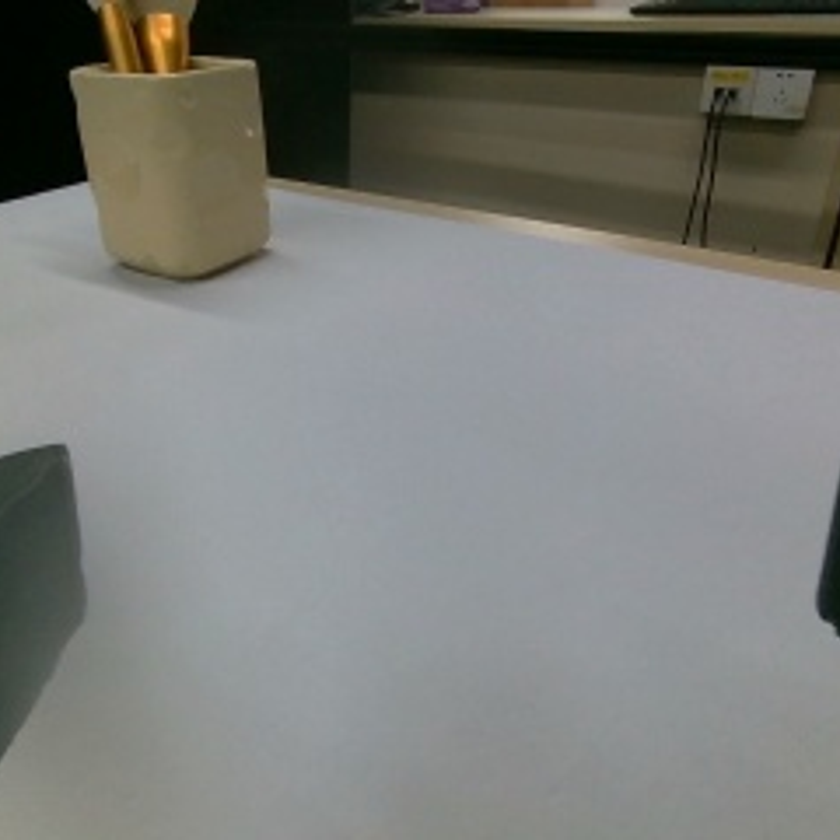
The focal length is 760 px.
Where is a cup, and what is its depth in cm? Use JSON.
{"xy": [173, 162], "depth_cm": 39.4}
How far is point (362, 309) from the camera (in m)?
0.39
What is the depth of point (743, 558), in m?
0.22
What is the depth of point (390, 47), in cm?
134.1
